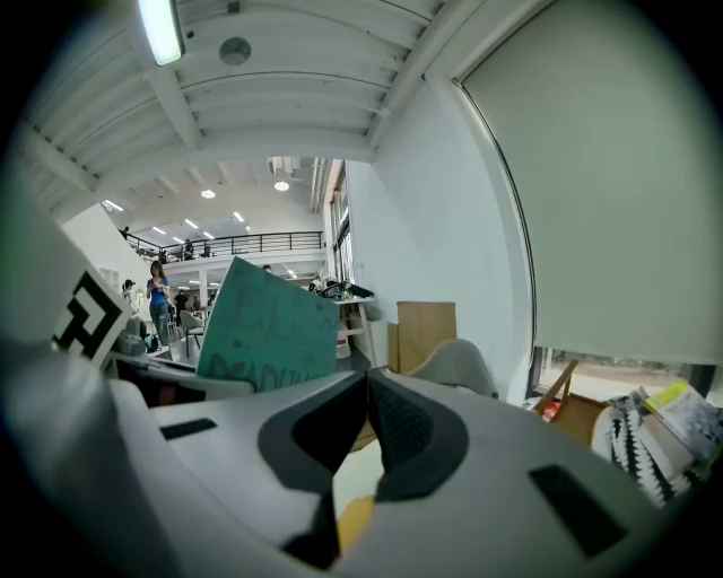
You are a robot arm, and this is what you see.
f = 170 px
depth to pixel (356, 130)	151.7 cm.
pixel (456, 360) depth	84.7 cm.
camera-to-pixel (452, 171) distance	79.9 cm.
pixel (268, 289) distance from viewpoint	17.7 cm.
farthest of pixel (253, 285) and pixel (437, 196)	Pixel (437, 196).
